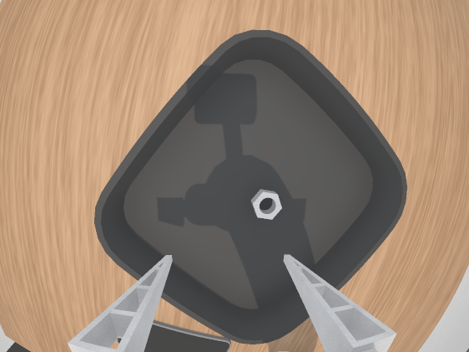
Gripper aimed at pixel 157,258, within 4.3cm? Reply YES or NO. NO
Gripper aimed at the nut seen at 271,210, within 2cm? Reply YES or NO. NO
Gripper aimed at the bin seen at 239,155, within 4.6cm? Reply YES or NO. NO
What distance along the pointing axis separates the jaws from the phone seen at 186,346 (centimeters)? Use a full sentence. The forward distance from the fingertips along the tool axis to the phone seen at 186,346 is 6.3cm.
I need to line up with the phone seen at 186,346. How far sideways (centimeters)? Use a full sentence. The horizontal offset in the image from the tool tip to the phone seen at 186,346 is 5.0cm left.
